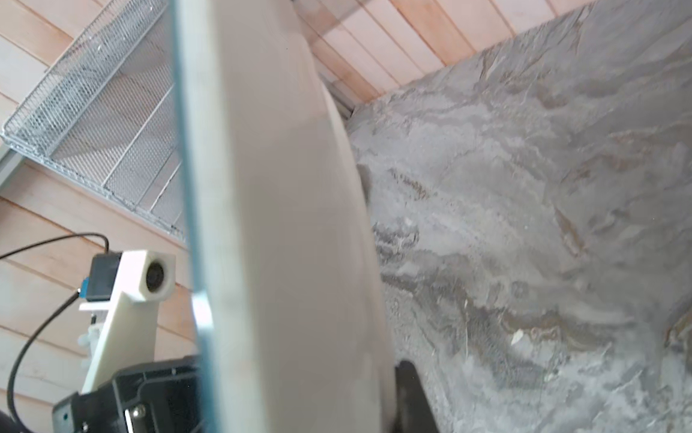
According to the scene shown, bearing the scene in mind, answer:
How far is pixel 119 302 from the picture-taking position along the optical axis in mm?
277

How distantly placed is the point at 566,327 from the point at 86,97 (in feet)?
2.20

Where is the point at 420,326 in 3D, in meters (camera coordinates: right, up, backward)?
(0.076, -0.102, -0.426)

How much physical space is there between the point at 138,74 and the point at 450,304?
59.5cm

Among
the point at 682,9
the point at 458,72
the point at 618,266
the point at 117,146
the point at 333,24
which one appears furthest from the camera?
the point at 333,24

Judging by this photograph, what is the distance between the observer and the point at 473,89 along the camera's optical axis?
21.25 inches

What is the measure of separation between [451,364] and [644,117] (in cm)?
26.4

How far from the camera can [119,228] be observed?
67.9cm

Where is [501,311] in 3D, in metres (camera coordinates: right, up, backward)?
(0.136, -0.077, -0.360)

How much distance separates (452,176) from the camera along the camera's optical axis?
49.4cm

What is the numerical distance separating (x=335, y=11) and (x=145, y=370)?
1.992 ft

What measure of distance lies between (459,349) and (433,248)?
0.12 metres

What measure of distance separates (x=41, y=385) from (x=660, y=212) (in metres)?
0.78

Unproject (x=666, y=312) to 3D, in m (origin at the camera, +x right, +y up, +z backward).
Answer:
(0.210, -0.058, -0.262)

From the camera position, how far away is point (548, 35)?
0.47 meters

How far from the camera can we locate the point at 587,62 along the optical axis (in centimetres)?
39.9

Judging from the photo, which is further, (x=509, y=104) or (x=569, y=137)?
(x=509, y=104)

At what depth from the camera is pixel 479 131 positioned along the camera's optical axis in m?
0.49

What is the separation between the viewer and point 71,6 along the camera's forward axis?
2.078 ft

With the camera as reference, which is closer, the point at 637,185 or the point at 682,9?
the point at 637,185

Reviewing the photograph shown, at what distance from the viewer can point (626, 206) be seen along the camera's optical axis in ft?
1.01

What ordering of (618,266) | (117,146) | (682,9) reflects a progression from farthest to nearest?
(117,146)
(682,9)
(618,266)

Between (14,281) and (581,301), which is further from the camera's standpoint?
(14,281)
